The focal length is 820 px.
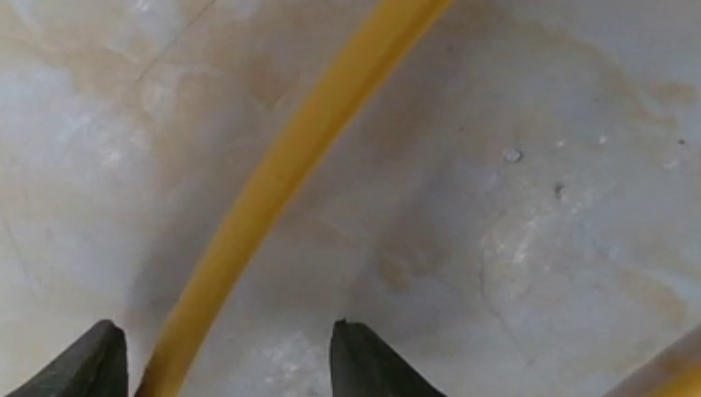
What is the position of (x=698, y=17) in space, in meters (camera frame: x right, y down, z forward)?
(0.052, -0.027, 0.131)

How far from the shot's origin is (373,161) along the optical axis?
14.0cm

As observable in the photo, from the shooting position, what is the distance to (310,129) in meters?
0.13

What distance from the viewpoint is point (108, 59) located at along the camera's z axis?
0.443 feet

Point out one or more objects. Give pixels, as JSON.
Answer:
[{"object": "yellow hanger", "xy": [342, 67]}]

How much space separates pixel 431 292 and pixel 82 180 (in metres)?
0.07

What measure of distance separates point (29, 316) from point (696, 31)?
126 mm

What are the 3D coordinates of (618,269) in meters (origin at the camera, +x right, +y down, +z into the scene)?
(0.045, 0.012, 0.146)

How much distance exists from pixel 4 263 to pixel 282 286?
2.09 inches

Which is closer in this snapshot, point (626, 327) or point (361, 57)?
point (361, 57)

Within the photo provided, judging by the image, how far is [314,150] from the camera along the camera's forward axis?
13.3cm

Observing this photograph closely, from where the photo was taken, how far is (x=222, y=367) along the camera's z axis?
0.506 ft

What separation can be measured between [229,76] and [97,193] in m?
0.03

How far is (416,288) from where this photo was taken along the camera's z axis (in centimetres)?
14.8

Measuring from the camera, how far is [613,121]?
0.14m

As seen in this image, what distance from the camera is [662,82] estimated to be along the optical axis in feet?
0.44

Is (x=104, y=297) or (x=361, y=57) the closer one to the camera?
(x=361, y=57)
